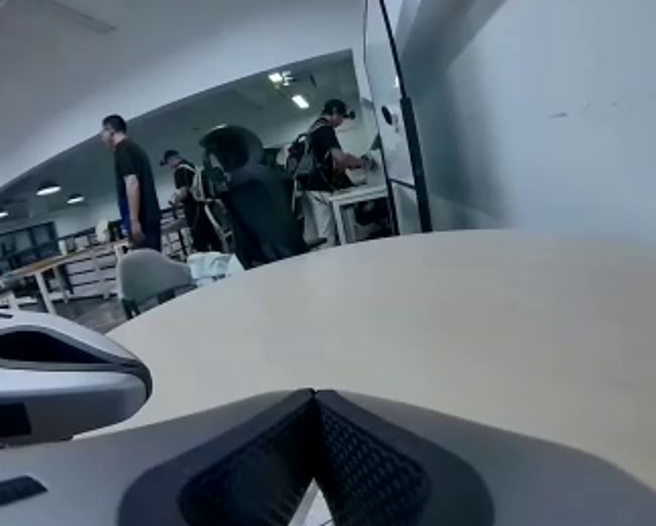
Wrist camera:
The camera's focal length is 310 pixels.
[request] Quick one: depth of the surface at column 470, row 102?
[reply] That's 1.05 m.
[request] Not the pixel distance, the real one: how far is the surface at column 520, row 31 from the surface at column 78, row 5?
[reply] roughly 3.59 m
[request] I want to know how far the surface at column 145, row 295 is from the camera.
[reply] About 1.28 m from the camera.
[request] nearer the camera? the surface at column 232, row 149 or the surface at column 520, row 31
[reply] The surface at column 520, row 31 is closer.
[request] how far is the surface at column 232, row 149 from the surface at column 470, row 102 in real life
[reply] Roughly 0.93 m.
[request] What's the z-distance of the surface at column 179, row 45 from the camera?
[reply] Somewhere near 2.43 m.
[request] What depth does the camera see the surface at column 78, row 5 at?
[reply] Around 1.77 m.
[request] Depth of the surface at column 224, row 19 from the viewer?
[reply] Looks like 2.34 m.
